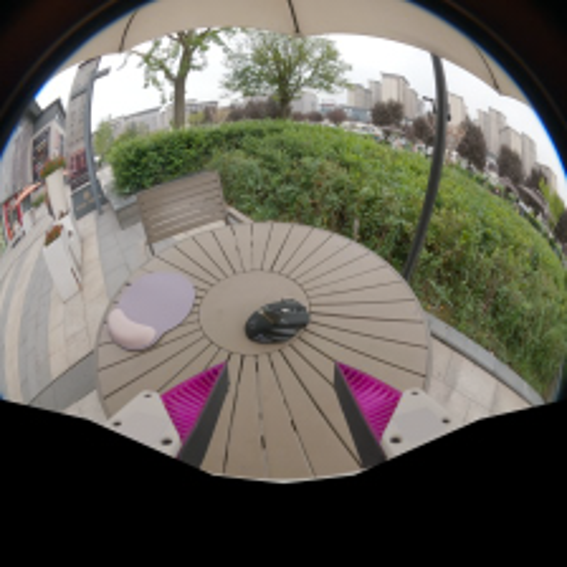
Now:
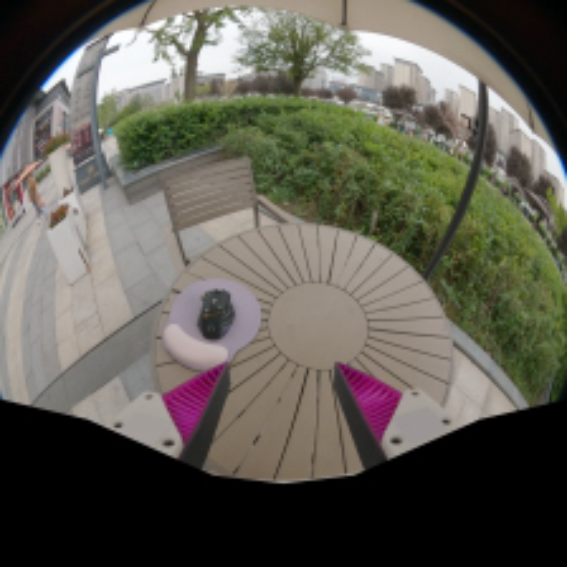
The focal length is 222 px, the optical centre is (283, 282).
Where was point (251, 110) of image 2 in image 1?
[237, 134]
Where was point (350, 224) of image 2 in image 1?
hidden
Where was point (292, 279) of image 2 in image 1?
[233, 269]
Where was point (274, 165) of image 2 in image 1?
[256, 185]
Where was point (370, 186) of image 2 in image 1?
[350, 195]
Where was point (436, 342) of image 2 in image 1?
[404, 328]
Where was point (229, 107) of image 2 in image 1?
[215, 132]
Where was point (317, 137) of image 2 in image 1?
[298, 154]
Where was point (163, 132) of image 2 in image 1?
[152, 158]
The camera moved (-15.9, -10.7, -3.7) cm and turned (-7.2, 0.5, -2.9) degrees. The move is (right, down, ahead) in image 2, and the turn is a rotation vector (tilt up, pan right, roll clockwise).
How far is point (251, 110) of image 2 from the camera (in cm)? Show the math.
Match in image 1: (237, 134)
Lens distortion: too large to triangulate
Estimated depth ≈ 297.0 cm
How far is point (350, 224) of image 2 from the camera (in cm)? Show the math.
Match in image 1: hidden, so can't triangulate
Estimated depth ≈ 199.6 cm
